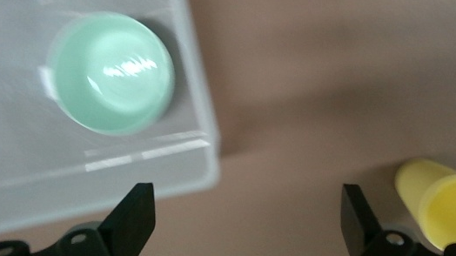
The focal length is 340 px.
Input: Would it be wrong to say the yellow cup is in the right half of the picture?
A. yes B. no
Output: B
Input: Starting from the centre of the picture, which direction leads toward the yellow cup, left or right?
A. right B. left
Output: A
